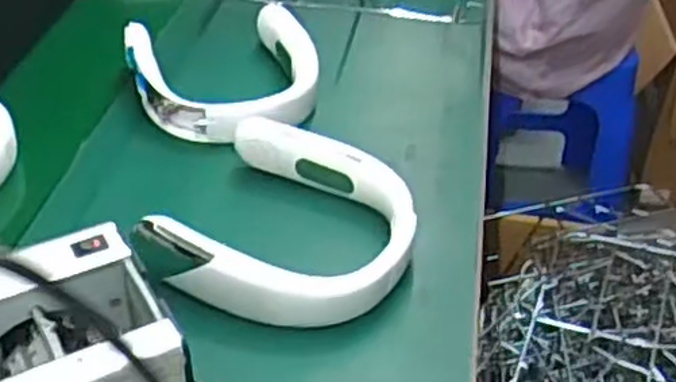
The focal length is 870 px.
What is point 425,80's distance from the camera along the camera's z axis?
3.406 feet

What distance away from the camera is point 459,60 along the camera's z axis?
3.502ft

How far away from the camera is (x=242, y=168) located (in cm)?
85.7

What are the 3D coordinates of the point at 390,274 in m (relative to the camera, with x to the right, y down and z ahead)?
(0.042, 0.067, 0.703)

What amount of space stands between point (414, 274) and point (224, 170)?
8.92 inches

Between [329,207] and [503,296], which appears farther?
[503,296]

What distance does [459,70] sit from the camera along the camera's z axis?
1.05 meters

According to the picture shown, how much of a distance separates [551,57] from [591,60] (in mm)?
129

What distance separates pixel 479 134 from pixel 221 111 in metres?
0.28

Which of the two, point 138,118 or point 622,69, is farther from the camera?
point 622,69

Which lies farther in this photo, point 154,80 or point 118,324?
point 154,80

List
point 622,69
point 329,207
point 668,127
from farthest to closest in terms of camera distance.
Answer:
point 668,127 → point 622,69 → point 329,207

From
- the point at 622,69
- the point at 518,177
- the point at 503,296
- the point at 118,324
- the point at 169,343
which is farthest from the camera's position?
the point at 518,177

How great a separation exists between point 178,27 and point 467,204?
1.567 ft

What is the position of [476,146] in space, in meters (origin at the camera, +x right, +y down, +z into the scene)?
(0.146, -0.047, 0.922)

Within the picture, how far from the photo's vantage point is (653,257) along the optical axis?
1.36 meters

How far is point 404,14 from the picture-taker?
44.26 inches

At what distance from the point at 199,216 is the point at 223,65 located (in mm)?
253

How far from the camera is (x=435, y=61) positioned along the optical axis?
106.8 centimetres

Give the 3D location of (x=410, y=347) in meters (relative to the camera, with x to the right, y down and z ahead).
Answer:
(0.057, 0.123, 0.688)

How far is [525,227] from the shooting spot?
1.60 metres

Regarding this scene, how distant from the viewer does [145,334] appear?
47.9cm

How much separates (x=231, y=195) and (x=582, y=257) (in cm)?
71.3
